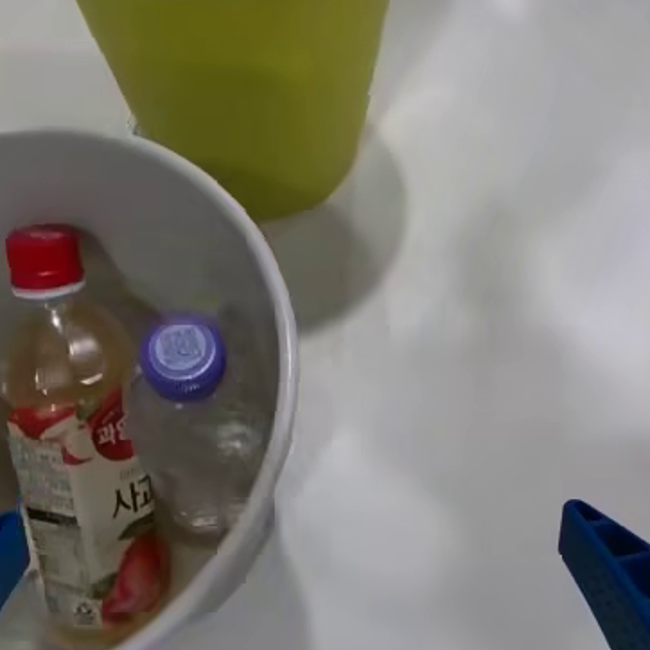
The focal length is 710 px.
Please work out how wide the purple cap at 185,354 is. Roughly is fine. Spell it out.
Three centimetres
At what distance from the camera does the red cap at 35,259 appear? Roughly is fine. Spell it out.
Thirty centimetres
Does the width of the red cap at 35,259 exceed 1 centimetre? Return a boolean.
True
